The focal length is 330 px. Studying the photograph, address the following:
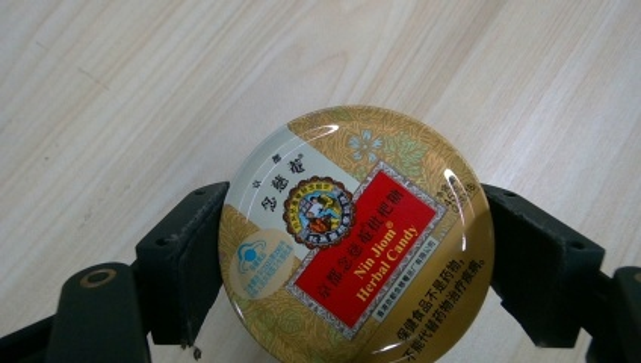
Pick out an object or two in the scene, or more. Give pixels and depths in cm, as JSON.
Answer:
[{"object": "pale wooden table", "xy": [114, 91], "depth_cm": 15.3}]

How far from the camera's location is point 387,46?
157 millimetres

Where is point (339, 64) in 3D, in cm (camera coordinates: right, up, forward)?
(1.0, 5.5, 15.6)

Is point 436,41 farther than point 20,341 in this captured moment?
Yes

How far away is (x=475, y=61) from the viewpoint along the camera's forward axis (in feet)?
0.51

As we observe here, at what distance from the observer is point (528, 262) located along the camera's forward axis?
0.246 feet

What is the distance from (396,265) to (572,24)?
0.16 meters

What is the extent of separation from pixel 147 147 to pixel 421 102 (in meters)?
0.13

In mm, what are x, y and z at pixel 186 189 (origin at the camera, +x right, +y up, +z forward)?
(-58, -4, 144)

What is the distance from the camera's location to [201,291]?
0.08 metres

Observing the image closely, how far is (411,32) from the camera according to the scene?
159mm

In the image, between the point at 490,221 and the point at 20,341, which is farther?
the point at 490,221

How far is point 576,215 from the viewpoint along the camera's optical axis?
143 millimetres

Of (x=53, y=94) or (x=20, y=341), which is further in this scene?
(x=53, y=94)

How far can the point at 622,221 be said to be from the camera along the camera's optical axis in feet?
0.47

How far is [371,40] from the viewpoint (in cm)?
15.8

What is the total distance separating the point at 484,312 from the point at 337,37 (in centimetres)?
14.0

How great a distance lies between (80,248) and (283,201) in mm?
113
